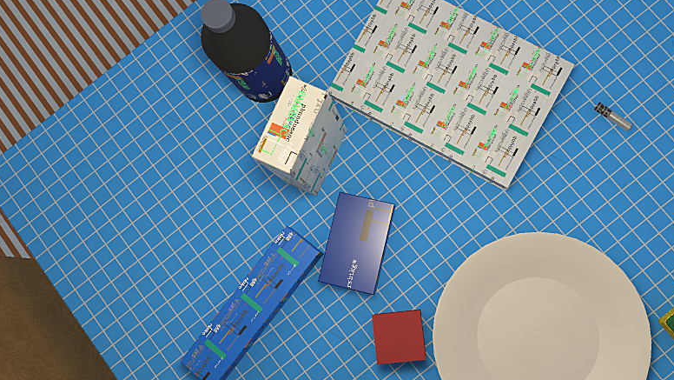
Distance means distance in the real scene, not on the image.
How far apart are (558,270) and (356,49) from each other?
337 mm

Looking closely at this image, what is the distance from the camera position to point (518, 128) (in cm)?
84.8

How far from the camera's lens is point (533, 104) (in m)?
0.85

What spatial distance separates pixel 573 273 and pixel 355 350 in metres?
0.26

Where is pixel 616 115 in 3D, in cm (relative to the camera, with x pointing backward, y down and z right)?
(-85.4, -8.4, 31.3)

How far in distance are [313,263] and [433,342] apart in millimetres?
159

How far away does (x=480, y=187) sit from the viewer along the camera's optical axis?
87.2 centimetres

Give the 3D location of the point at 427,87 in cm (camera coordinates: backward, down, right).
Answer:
(-86.7, -11.6, 10.3)

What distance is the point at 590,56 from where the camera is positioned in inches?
34.51

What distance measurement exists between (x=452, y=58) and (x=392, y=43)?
0.236 feet

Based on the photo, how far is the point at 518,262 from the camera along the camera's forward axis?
2.774 feet

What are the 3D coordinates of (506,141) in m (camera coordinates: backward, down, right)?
(-0.848, -0.054, 0.189)

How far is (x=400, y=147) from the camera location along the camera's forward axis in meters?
0.89

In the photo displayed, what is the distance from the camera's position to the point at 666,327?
81.2cm

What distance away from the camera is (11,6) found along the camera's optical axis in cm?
170.3

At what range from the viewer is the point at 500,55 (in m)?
0.86

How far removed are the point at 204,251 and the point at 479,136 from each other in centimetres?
34.4

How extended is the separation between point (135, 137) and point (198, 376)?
29.5 cm

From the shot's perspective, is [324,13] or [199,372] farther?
[324,13]
